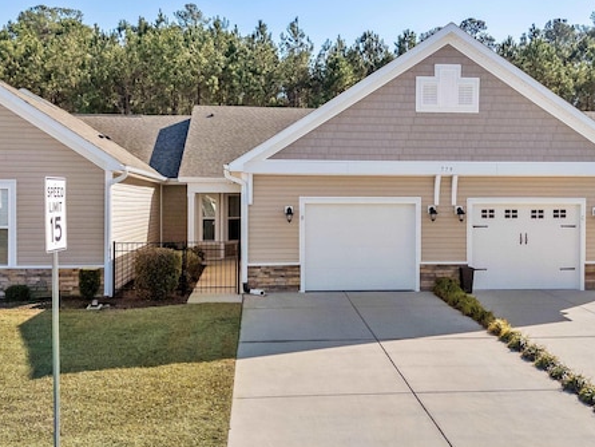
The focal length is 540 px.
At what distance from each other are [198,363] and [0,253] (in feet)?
23.8

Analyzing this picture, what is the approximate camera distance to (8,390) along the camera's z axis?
6.64 metres

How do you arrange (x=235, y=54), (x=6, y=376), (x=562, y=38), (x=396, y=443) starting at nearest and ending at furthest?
(x=396, y=443), (x=6, y=376), (x=235, y=54), (x=562, y=38)

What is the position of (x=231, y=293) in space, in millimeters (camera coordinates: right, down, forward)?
(-1521, 1631, 12803)

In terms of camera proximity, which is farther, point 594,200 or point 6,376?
point 594,200

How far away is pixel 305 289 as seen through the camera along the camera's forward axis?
1282 centimetres

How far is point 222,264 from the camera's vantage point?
690 inches

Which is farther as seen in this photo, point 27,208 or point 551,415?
point 27,208

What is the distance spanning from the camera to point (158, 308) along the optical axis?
11301 millimetres

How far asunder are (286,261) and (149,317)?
140 inches

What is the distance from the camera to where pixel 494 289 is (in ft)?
42.8

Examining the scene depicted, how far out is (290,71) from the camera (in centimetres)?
3389

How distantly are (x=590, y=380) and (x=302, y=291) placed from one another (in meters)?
7.01

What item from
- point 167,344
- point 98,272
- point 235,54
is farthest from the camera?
point 235,54

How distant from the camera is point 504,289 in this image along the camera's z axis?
13.1 m

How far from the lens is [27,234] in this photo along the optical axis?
12.4 meters

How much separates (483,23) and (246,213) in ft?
141

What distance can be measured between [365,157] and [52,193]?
28.3ft

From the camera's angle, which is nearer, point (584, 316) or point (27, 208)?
point (584, 316)

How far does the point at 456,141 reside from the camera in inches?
499

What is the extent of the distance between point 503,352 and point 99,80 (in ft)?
92.9

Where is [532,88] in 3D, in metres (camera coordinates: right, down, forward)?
(5.56, -3.17, 12.46)

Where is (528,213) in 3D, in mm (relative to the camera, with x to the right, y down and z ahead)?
(5653, -247, 13018)
